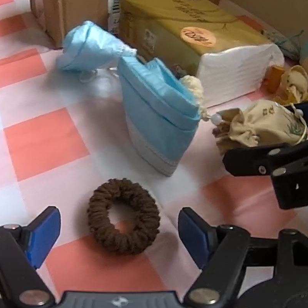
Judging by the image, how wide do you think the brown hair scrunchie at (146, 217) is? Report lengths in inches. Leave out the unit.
1.6

